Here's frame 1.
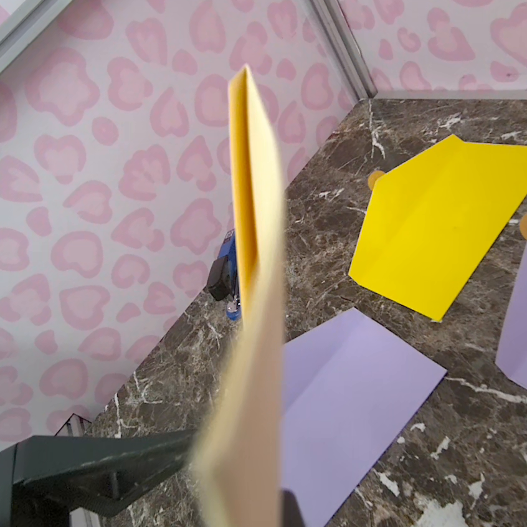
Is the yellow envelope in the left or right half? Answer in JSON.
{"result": "right"}
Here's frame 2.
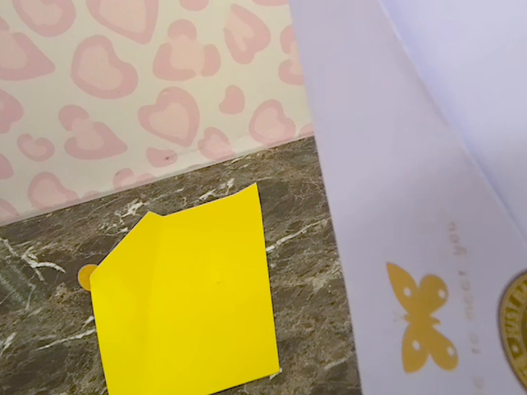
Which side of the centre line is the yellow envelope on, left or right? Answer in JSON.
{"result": "left"}
